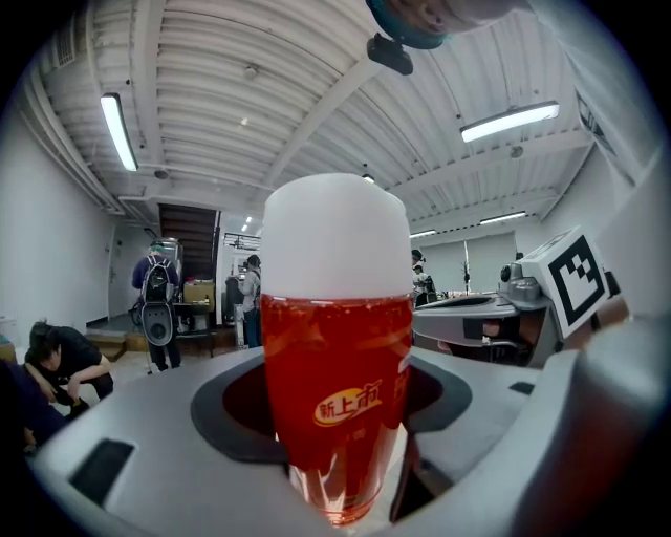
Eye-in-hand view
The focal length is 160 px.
Is it the case that the point at (419, 137) lies farther from the camera than the point at (364, 166)? (yes/no) Answer: No
Give me the depth of the point at (364, 128). [m] Digits only. Answer: 1.53
Estimate the camera's range to the point at (245, 155). [m] Digits only. Answer: 1.84
what is distance of the point at (228, 156) to the camera
[m] Digits only. Answer: 1.77
So is the point at (459, 155) further from the camera than 0.8 m, would you say? (yes/no) Answer: Yes
Camera distance of the point at (333, 144)? [m] Digits only. Answer: 1.80
